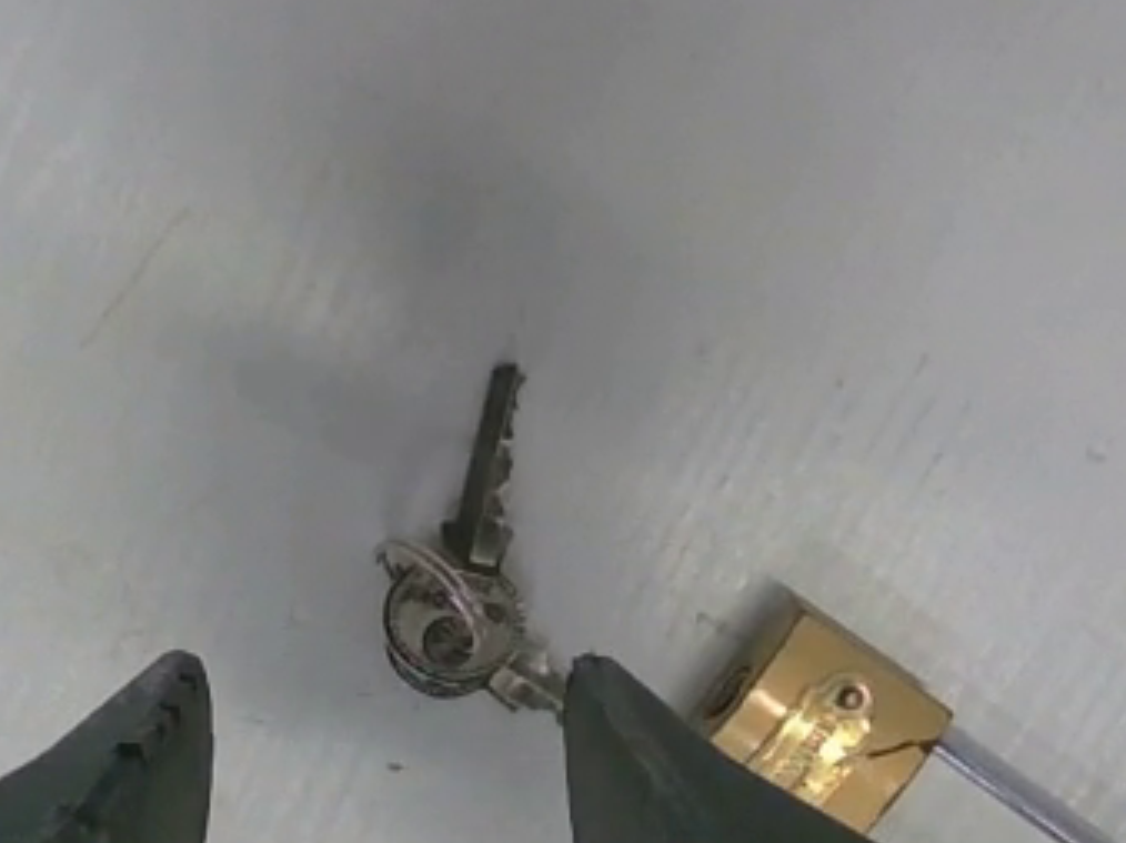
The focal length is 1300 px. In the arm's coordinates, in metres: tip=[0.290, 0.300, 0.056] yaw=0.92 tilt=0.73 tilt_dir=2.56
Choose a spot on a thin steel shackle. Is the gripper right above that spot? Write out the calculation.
Thin steel shackle: pixel (1044, 811)
Where the gripper would land: (405, 617)
Offset right in the image ≈ 0.091 m
Offset up in the image ≈ -0.027 m
Image right, in the arm's axes = (cos(yaw), sin(yaw)) = (cos(0.92), sin(0.92)) = (0.606, 0.796)
Image up, in the arm's axes = (-sin(yaw), cos(yaw)) = (-0.796, 0.606)
Move = offset right × image right + offset up × image up = 0.091 × (0.606, 0.796) + (-0.027) × (-0.796, 0.606) = (0.077, 0.056) m
New position = tip + move = (0.290, 0.300) + (0.077, 0.056) = (0.367, 0.356) m
Distance to move = √(0.077² + 0.056²) = 0.095 m
Lined up (within 0.02 m)? 0.095 ≥ 0.02, so no
